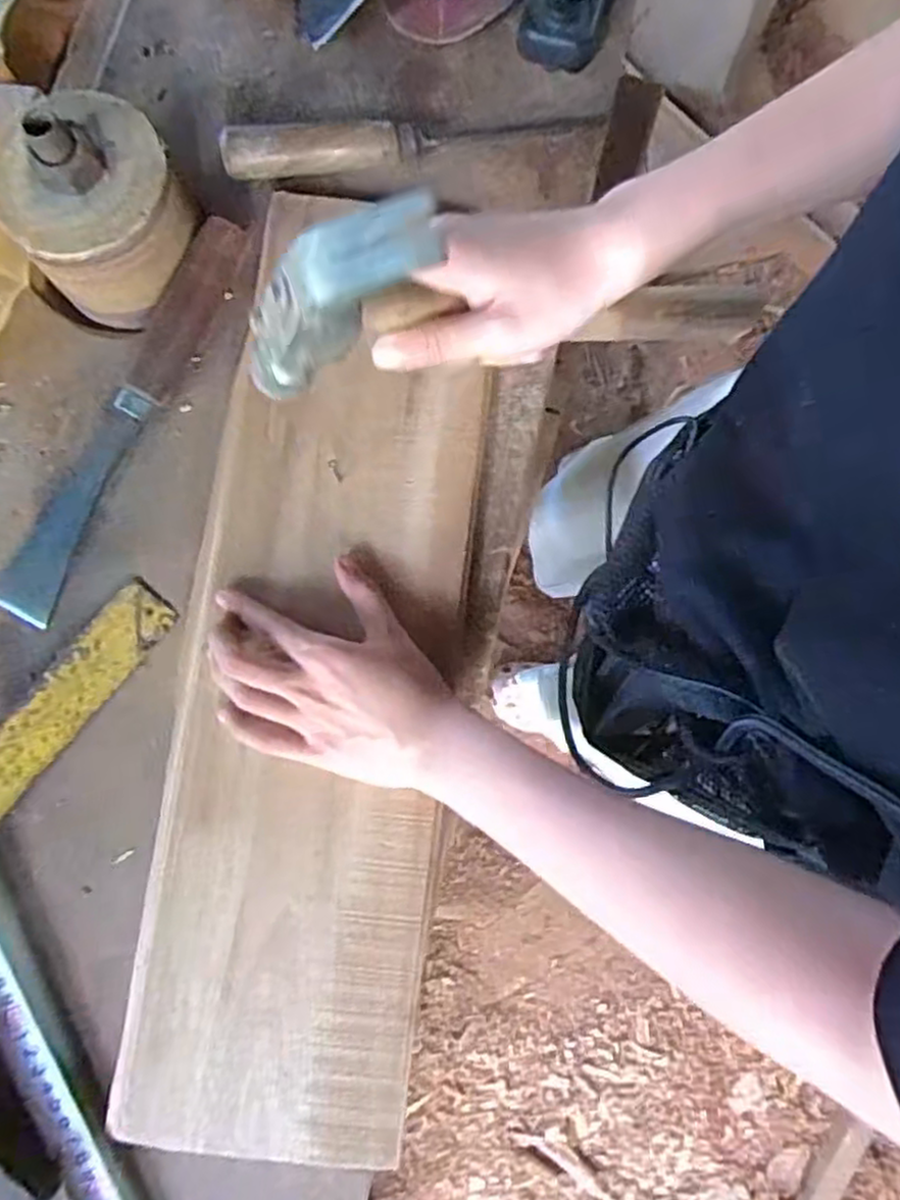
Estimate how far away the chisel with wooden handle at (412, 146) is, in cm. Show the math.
Edges: (217, 139), (602, 124)
True span ≈ 24.8 cm
Apparent span = sqrt((602 - 217)^2 + (139 - 124)^2) = 385 px
Focal length ≈ 750 px
Distance = focal length * true span / apparent span = 750 * 24.8 / 385 = 48.3 cm
